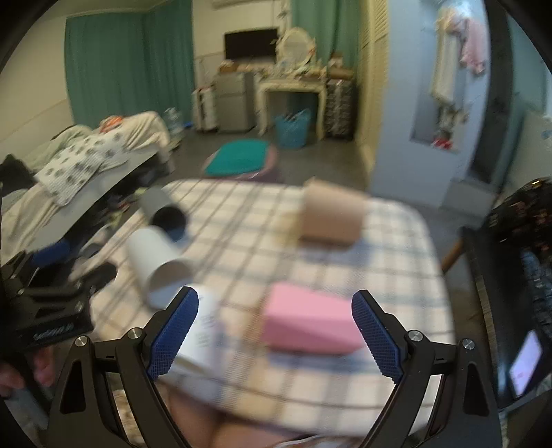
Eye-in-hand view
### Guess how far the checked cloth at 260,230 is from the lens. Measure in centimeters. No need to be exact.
roughly 35 cm

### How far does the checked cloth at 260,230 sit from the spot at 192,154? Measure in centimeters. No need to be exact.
roughly 208 cm

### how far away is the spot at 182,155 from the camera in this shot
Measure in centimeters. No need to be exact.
roughly 205 cm

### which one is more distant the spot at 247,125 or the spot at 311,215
the spot at 247,125

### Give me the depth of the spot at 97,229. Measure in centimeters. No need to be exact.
roughly 112 cm

